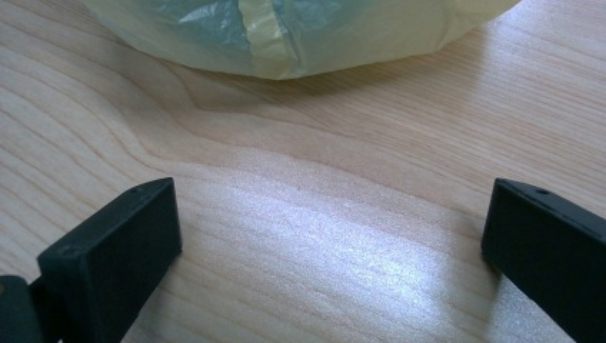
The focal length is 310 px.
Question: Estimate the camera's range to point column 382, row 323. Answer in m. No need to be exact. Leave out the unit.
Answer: 0.09

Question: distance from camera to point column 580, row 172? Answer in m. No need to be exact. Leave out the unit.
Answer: 0.11

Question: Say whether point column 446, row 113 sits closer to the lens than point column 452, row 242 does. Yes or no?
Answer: no

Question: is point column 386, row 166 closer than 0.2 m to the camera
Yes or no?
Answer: yes

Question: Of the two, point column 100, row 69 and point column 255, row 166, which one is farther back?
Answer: point column 100, row 69

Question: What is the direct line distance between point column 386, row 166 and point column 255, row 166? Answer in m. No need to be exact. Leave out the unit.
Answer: 0.05

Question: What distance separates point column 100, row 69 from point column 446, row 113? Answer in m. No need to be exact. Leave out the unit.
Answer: 0.15

